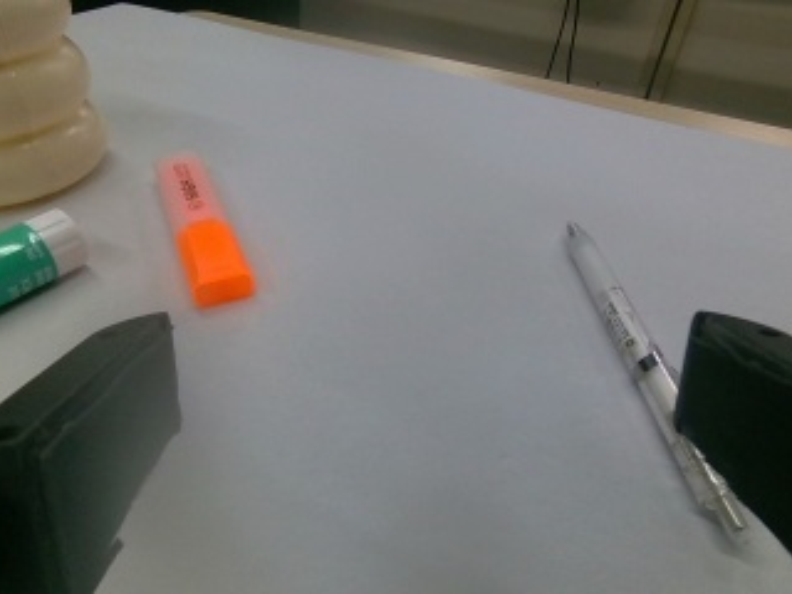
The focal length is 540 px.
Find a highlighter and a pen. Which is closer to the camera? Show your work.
Highlighter: at (219, 278), depth ≈ 20.4 cm
Pen: at (654, 374), depth ≈ 17.6 cm
Depths: 17.6 < 20.4
Answer: pen
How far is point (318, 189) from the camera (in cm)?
28.2
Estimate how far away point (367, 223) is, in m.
0.258
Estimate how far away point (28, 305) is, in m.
0.207
